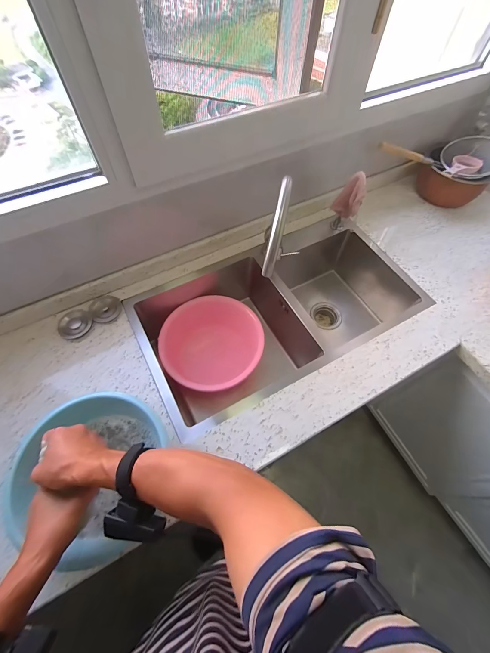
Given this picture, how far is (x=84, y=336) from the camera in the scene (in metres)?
0.749

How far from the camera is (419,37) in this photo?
994mm

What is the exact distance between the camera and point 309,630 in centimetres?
18.0

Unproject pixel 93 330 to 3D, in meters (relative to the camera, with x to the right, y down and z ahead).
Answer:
(-0.396, 0.011, 0.758)

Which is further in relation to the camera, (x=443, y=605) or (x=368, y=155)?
(x=443, y=605)

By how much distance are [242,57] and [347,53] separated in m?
0.243

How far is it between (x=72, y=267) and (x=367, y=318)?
955 mm

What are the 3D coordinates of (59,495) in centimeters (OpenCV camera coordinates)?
(-26.6, 24.2, 41.8)

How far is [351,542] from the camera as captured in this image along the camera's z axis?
234mm

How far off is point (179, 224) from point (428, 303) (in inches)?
29.51

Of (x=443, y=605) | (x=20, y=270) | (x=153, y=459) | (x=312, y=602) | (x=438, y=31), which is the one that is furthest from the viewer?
(x=443, y=605)

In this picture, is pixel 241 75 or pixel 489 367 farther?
pixel 489 367

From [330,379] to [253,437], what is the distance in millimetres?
231

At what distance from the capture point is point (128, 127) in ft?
1.796

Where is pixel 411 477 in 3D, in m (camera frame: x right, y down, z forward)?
(0.771, 0.695, 1.344)

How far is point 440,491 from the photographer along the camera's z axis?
118.5cm

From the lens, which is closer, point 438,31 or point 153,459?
point 153,459

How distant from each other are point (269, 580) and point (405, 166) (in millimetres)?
1251

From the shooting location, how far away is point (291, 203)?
91.2 cm

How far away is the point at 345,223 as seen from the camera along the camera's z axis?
94.8 cm

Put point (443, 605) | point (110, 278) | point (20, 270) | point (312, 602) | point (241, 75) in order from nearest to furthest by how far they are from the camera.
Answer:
point (312, 602) → point (241, 75) → point (20, 270) → point (110, 278) → point (443, 605)

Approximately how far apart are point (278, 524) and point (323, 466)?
1.188 meters

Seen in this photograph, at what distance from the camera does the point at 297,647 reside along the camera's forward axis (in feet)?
0.585
